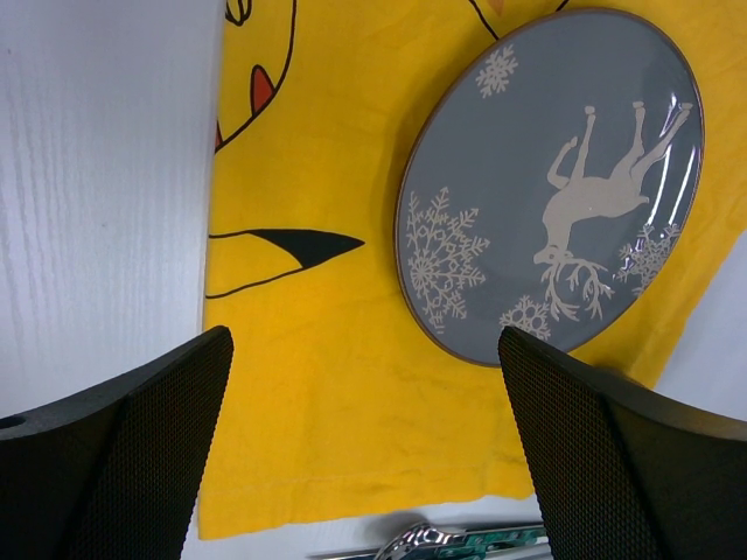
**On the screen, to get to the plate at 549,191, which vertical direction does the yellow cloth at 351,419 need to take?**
up

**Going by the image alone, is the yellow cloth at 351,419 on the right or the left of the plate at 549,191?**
left

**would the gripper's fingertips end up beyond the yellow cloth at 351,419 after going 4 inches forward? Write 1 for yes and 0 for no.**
1

